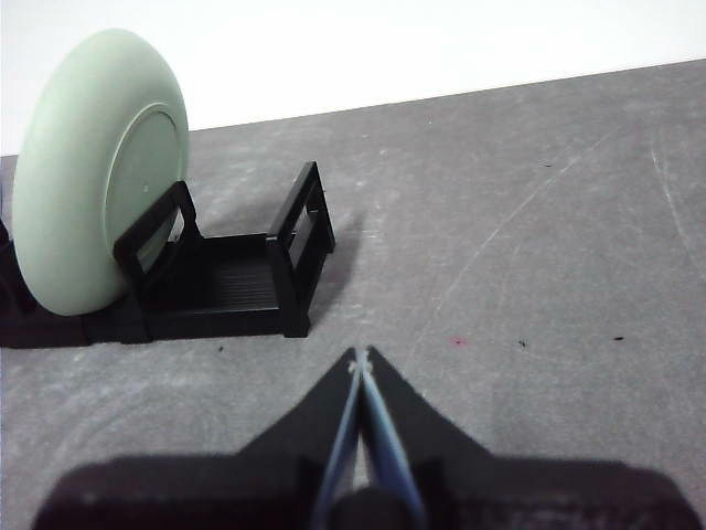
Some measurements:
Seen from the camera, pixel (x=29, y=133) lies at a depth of 26.0 centimetres.
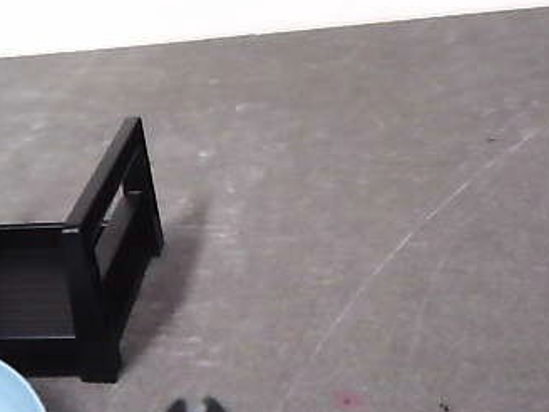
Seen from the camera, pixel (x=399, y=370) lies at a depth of 32.1 centimetres.
